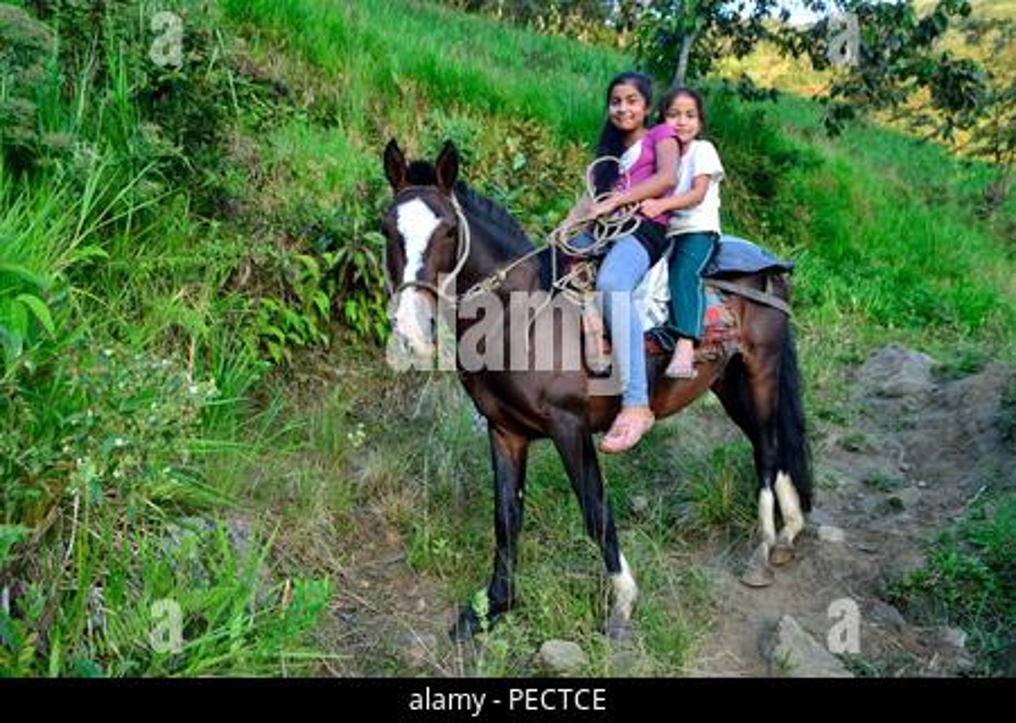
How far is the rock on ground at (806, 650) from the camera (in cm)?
359.8
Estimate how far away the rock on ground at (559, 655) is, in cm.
343.2
